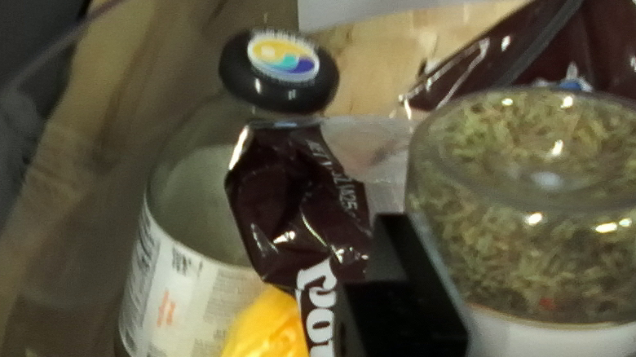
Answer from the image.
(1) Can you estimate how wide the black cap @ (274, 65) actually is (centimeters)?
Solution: 4.1
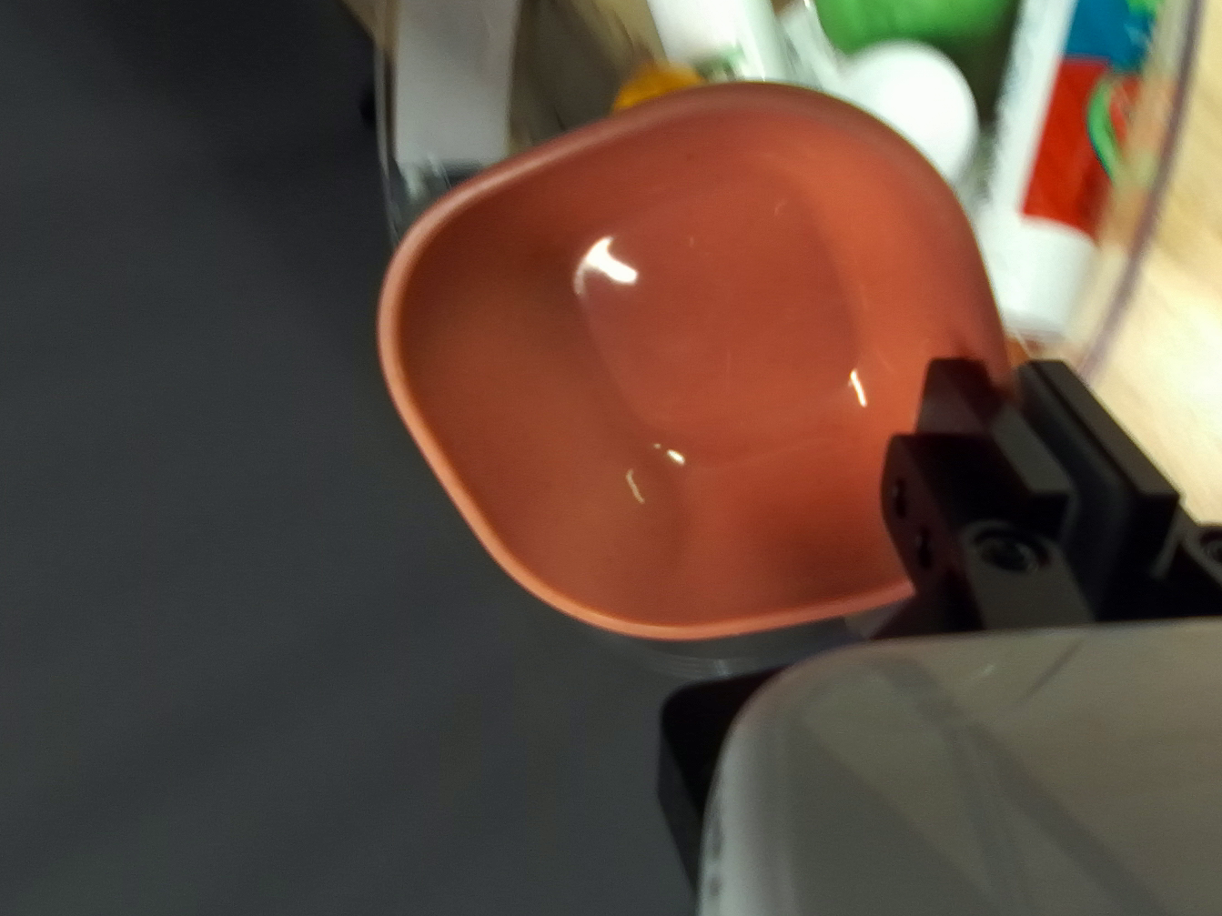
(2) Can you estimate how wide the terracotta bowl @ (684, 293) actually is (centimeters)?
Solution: 9.3
